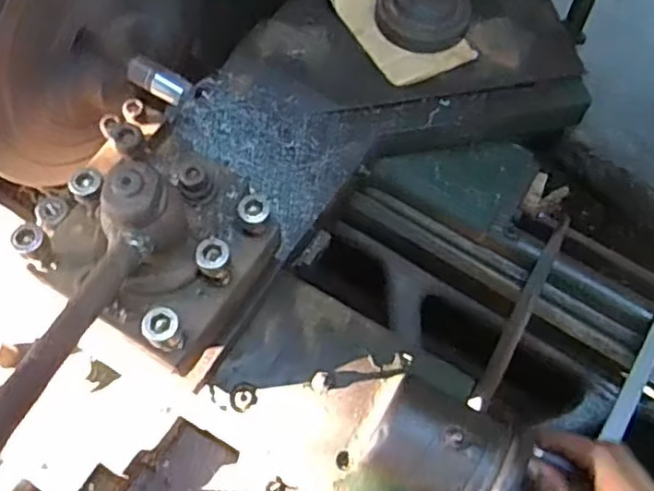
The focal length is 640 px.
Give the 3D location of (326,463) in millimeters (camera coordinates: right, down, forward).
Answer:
(-1, 142, 423)

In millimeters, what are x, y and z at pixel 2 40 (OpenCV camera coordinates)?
(-211, -133, 410)

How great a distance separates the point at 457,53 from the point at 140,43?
0.289 m

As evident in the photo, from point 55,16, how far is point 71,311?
23.9 cm

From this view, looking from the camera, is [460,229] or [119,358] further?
[460,229]

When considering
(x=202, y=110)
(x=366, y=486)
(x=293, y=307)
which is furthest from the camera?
(x=202, y=110)

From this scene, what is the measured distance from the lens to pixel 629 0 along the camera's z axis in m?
1.291

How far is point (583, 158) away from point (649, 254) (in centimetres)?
28.4

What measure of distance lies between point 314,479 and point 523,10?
474mm

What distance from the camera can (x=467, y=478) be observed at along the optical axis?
1.227ft

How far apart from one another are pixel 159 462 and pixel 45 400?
0.315ft

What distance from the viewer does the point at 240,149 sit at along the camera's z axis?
0.552 meters

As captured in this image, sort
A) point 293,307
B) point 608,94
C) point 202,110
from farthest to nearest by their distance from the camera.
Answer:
point 608,94, point 202,110, point 293,307

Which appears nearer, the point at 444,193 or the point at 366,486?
the point at 366,486

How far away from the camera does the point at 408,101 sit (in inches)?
22.93

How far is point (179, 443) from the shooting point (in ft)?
1.622

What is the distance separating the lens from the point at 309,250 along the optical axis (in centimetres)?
56.1

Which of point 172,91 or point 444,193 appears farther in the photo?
point 444,193

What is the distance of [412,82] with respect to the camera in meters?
0.581

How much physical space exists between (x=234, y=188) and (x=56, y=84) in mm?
163

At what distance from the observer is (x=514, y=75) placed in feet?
1.979

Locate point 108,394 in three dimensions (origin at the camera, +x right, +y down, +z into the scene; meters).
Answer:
(-0.159, 0.108, 0.468)

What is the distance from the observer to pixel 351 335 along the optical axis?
45.4cm
